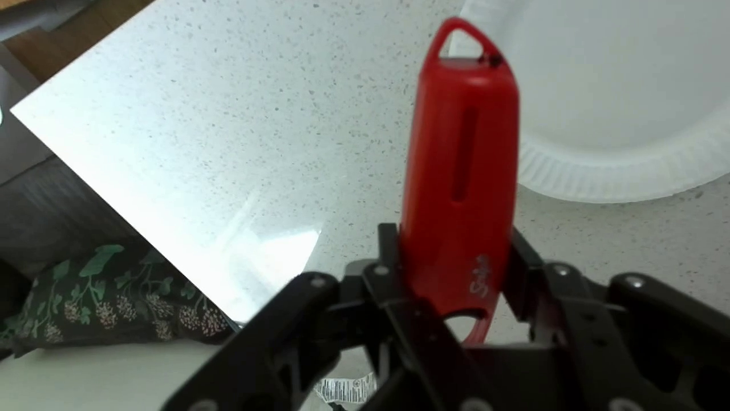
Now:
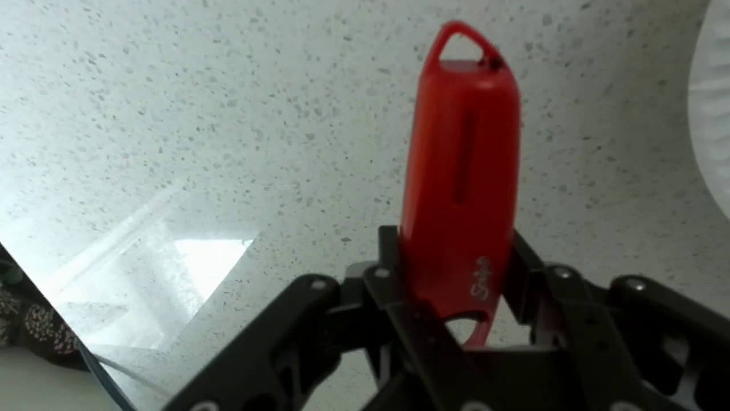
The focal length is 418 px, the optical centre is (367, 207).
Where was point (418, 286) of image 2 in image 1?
moved
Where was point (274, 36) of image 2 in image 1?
[287, 138]
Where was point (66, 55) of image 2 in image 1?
[194, 163]
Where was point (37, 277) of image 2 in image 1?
[196, 279]
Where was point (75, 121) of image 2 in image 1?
[203, 192]
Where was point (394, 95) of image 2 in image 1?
[348, 151]
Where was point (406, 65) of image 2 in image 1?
[349, 138]
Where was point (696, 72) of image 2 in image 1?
hidden
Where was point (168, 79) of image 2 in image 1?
[244, 164]
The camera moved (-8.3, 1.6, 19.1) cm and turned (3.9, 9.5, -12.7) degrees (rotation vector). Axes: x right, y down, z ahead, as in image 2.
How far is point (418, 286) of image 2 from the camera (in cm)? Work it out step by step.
Same point in image 1: it moved, so can't triangulate
Depth by eye ≈ 13.7 cm
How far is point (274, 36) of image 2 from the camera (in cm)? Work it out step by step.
Same point in image 1: (287, 138)
Lens distortion: small
Without the rotation = (287, 138) rotated by (-3.9, -9.5, 12.7) degrees = (229, 140)
Shift in y = 140 - 36 = 104 px
Pixels from centre = 140 - 207 = -67 px
Depth = (focal length * move down - pixels from centre * move ahead) / shift = (418 * 1.6 - (-67) * 19.1) / 104 = (668.8 - (-1279.7)) / 104 = 1948.5 / 104 = 18.7 cm
